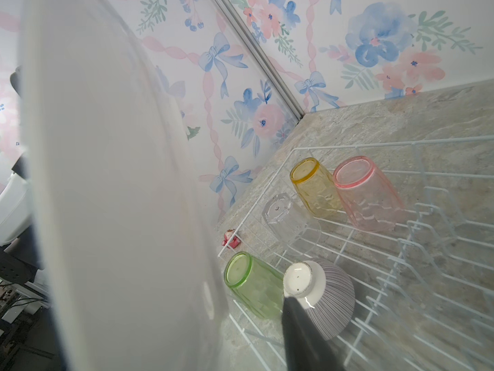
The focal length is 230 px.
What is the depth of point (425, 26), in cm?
46.4
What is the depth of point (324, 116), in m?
0.771
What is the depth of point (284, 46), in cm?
76.5
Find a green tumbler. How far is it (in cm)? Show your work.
Location: (254, 281)
Opposite edges: (244, 302), (269, 266)
Apparent size = √((269 - 244)² + (302 - 266)²) = 44 px
Actual size ≈ 6.9 cm
Depth = focal length × actual size / apparent size = 230 × 6.9 / 44 = 36.1 cm
